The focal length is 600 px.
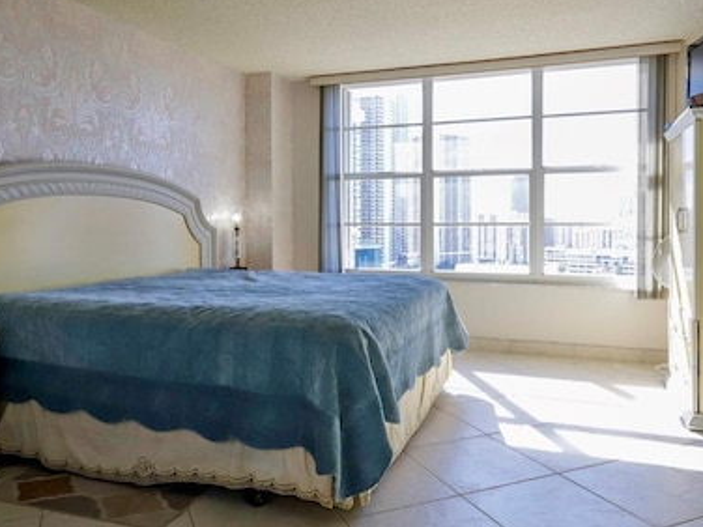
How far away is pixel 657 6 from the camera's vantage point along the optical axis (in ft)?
12.7

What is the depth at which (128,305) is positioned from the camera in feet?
8.15

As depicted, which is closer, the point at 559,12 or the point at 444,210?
the point at 559,12

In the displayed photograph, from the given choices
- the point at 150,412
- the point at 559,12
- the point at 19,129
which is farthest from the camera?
the point at 559,12

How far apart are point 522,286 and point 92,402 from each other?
3708mm

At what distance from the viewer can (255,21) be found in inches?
161

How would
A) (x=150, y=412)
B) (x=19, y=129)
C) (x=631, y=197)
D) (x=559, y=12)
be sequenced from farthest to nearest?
1. (x=631, y=197)
2. (x=559, y=12)
3. (x=19, y=129)
4. (x=150, y=412)

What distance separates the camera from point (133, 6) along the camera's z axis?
3.80m

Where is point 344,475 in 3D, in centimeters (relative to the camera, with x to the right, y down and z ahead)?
(-2, 73, 201)

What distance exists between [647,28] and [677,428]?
9.14ft

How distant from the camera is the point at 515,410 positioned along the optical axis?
339cm

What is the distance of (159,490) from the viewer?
2.29 metres

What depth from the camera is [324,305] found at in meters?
2.49

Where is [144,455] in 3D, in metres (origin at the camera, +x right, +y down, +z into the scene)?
(-0.81, 0.76, 2.31)

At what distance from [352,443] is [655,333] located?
3.57 meters

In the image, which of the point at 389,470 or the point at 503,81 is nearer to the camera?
the point at 389,470

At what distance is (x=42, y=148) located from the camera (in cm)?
341

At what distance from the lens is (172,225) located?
4341 mm

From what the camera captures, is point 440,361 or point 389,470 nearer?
point 389,470

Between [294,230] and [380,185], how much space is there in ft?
3.02

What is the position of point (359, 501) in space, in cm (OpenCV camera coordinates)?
(3, 87, 213)

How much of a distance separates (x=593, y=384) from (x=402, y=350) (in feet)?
6.64

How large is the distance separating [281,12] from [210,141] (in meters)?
1.41
